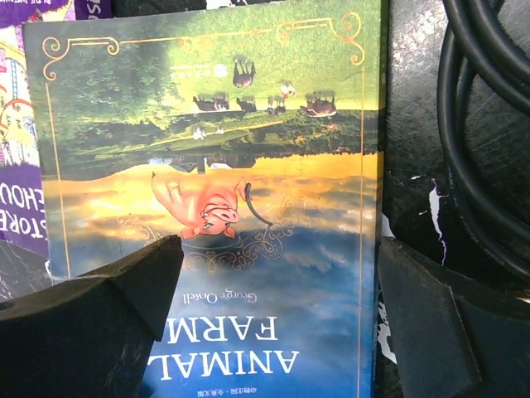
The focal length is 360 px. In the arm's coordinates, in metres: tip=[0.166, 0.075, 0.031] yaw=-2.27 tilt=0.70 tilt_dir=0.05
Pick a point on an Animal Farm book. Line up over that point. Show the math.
Animal Farm book: at (208, 109)
Where the gripper would land: (284, 238)
Offset right in the picture ≈ -0.034 m
Offset up in the picture ≈ 0.053 m
Picture right, in the arm's axes = (cos(yaw), sin(yaw)) = (cos(-2.27), sin(-2.27)) = (-0.644, -0.765)
Picture up, in the arm's axes = (-sin(yaw), cos(yaw)) = (0.765, -0.644)
Move = offset right · picture right + offset up · picture up = -0.034 · (-0.644, -0.765) + 0.053 · (0.765, -0.644) = (0.062, -0.008) m
Target = tip + move = (0.166, 0.075) + (0.062, -0.008) = (0.228, 0.067) m
Distance to move = √(0.062² + (-0.008)²) = 0.063 m
Lined up before moving (within 0.02 m)? 0.063 ≥ 0.02, so no
